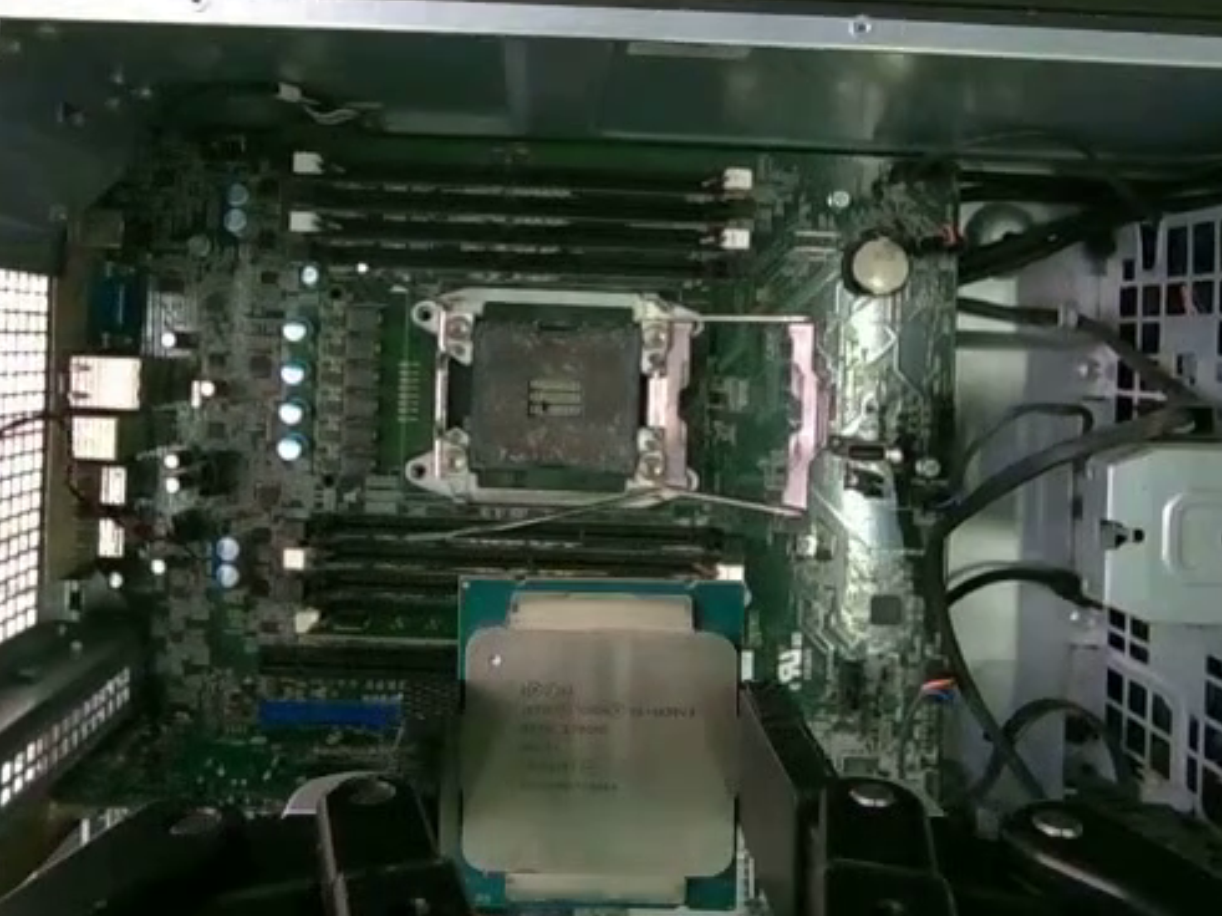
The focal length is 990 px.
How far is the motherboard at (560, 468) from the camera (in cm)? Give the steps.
True span ≈ 28.7 cm
Opposite edges: (114, 460), (942, 476)
Apparent span = √((942 - 114)² + (476 - 460)²) = 828 px
Distance from the camera = focal length · true span / apparent span = 990 · 28.7 / 828 = 34.3 cm
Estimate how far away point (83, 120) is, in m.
0.271
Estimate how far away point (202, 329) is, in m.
0.350
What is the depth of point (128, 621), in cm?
34.5
